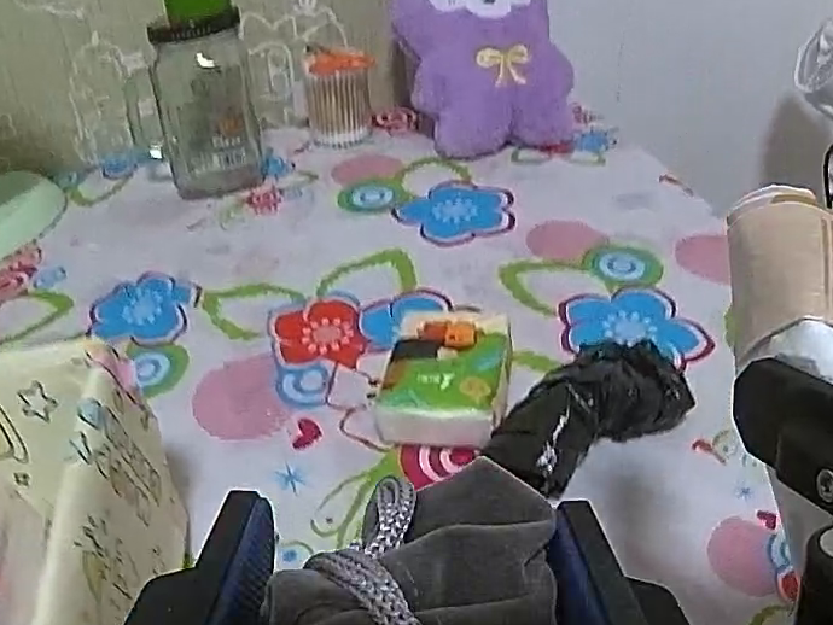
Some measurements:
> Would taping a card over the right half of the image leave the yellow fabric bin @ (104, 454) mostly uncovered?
Yes
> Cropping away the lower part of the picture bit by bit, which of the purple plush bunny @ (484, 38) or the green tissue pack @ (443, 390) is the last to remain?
The purple plush bunny
